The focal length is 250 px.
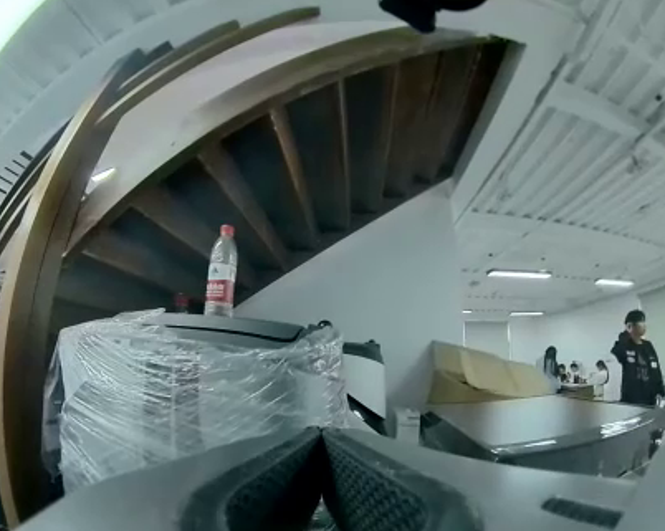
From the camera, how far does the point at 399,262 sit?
1843 millimetres

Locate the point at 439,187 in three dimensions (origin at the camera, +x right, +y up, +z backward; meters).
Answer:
(0.889, 0.666, -2.036)

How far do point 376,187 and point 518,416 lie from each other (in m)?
1.474

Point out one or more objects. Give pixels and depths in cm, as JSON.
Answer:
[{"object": "wooden staircase", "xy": [277, 171], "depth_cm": 104.6}]

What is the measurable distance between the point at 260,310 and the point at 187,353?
1.428m

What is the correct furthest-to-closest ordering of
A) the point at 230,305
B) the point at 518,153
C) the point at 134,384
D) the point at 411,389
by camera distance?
the point at 518,153 > the point at 411,389 > the point at 230,305 > the point at 134,384

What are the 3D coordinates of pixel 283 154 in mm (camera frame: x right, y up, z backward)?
(-184, 440, -954)

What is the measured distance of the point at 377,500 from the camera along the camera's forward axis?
0.059 metres

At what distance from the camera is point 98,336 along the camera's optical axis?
1.170ft

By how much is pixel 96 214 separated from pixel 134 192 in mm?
167

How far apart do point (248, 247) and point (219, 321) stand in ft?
3.546

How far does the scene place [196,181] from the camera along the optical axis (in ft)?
2.815

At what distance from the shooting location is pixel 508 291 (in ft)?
13.978

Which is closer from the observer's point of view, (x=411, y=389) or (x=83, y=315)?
(x=83, y=315)

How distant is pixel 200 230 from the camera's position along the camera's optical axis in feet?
3.619

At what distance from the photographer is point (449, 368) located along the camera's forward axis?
1.211 meters

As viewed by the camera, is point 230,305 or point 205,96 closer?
point 230,305

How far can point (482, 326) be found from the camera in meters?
4.886
